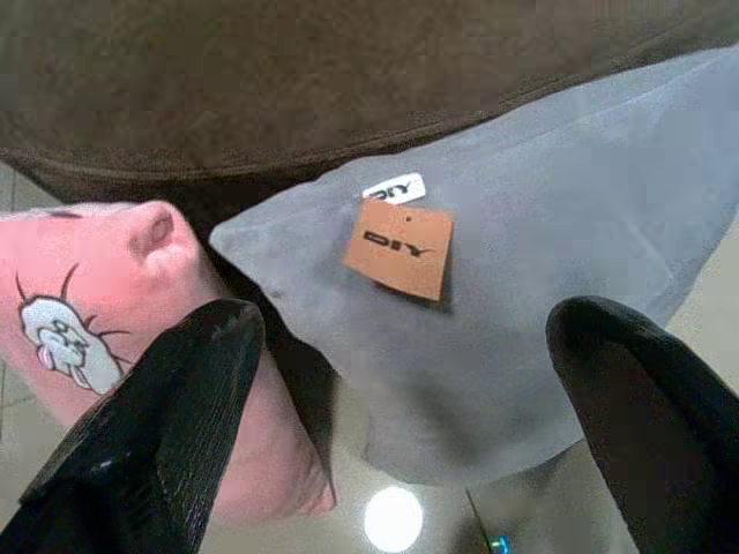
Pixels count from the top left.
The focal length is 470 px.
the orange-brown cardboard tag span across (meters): 0.044
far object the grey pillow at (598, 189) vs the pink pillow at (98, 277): pink pillow
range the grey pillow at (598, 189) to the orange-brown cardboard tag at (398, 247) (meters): 0.100
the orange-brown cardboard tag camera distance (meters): 0.210
